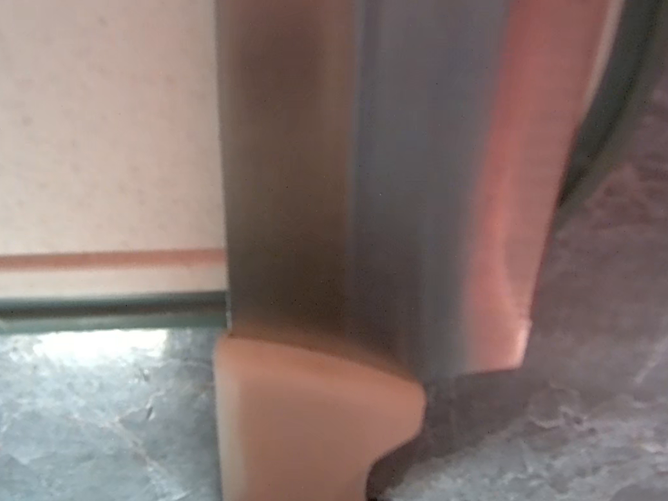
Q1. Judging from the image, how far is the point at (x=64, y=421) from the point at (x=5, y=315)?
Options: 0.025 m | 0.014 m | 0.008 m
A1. 0.025 m

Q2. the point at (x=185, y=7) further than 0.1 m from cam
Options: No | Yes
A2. No

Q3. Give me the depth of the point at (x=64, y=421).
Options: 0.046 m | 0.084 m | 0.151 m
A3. 0.084 m

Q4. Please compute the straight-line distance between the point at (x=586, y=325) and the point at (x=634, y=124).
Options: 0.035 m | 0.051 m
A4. 0.035 m

